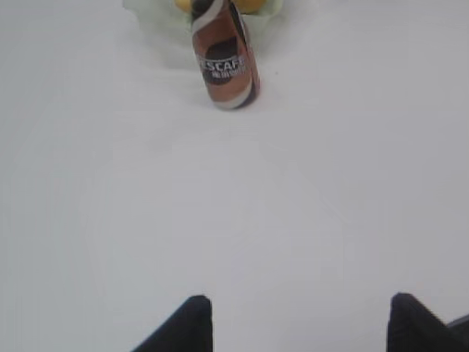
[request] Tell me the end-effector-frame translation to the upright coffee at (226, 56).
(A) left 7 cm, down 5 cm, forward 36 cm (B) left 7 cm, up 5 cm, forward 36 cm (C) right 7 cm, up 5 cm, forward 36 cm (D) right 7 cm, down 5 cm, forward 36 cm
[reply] B
